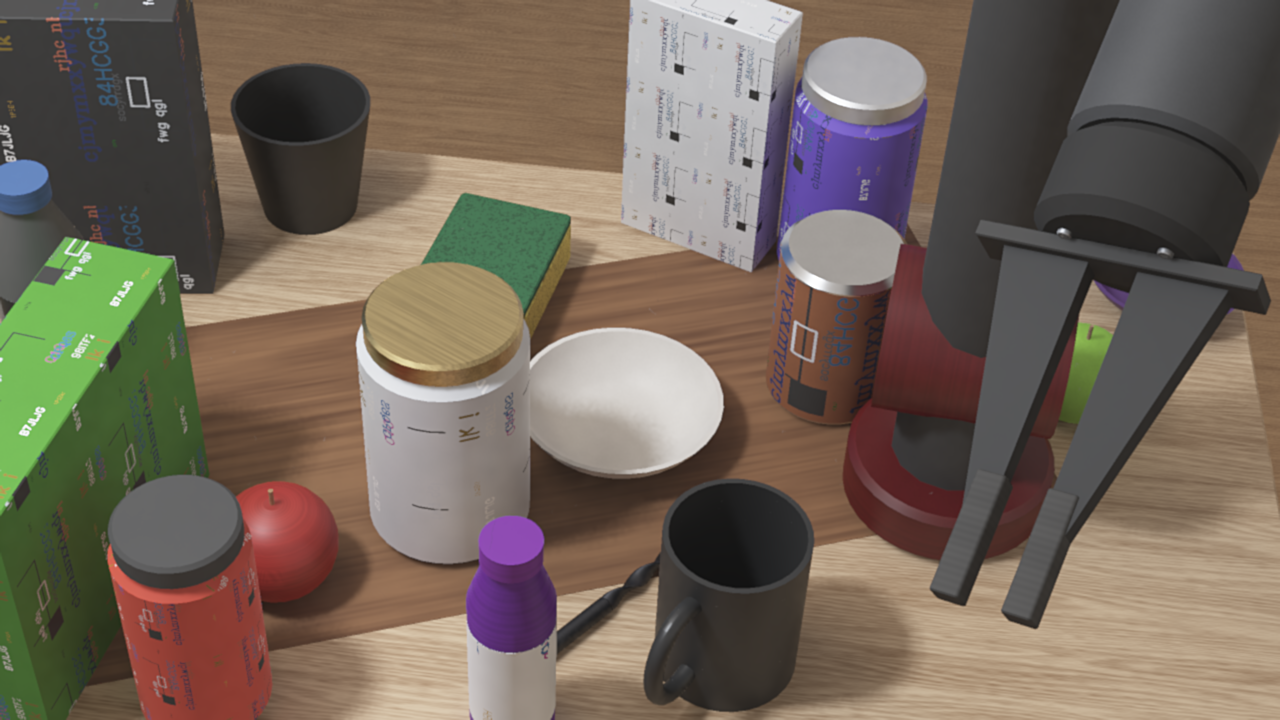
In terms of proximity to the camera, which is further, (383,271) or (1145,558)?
(383,271)

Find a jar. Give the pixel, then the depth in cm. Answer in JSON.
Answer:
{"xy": [190, 601], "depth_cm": 89.4}

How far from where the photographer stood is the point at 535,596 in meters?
0.906

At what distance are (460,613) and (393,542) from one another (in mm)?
56

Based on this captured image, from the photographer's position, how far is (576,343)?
1159 millimetres

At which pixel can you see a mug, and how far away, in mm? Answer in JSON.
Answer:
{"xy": [722, 624], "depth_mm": 953}

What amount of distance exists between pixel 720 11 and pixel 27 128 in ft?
1.339

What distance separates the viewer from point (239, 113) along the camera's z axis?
48.47 inches

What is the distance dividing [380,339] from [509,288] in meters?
0.075

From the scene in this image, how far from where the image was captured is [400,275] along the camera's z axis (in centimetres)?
101.0

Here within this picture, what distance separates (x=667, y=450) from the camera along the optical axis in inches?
44.37

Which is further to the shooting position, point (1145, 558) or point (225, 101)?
point (225, 101)

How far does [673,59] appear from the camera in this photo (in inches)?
46.26

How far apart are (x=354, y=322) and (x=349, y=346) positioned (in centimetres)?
2.2

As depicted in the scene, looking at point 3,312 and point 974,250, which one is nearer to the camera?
point 974,250

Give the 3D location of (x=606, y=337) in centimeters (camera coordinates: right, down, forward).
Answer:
(-2.0, -1.3, 116.4)

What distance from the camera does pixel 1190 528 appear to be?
3.631ft

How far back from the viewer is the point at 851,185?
117.1 centimetres

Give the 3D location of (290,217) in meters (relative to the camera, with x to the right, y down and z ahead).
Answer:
(-0.224, -0.091, 1.249)
